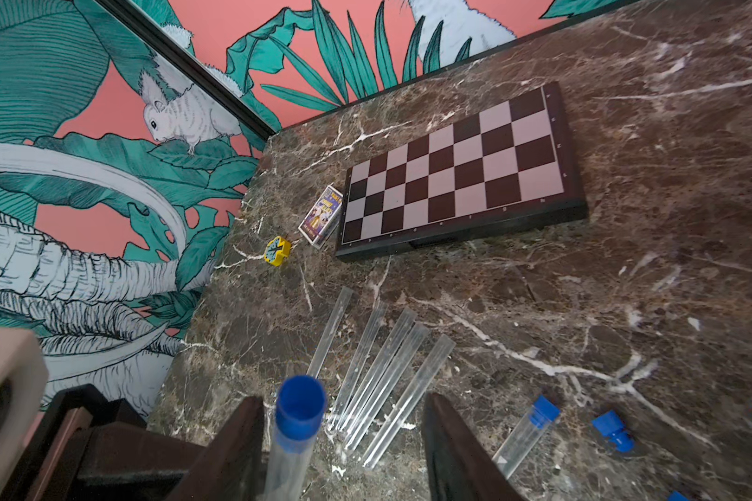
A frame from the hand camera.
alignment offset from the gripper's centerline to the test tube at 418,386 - Right 0.080 metres; down 0.185 metres
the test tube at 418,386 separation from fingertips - 0.254 metres
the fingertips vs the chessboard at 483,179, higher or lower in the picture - Lower
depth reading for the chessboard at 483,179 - 0.333 metres
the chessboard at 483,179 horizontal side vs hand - Right
